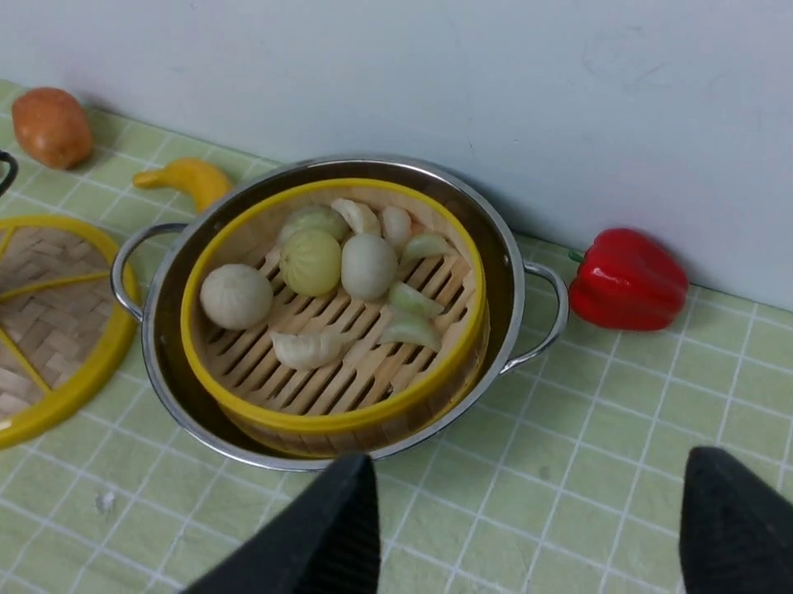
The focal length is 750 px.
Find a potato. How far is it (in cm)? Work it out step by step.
Position in the image: (53, 130)
Endpoints: (32, 89), (71, 167)
Span in pixels = √((71 − 32)² + (167 − 89)²) = 87 px
True span ≈ 8.0 cm
Distance = focal length × true span ÷ span in pixels = 750 × 8.0 ÷ 87 = 69.0 cm
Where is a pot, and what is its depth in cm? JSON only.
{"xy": [192, 407], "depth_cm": 51.9}
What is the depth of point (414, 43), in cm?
53.6
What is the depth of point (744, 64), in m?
0.450
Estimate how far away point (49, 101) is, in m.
0.704
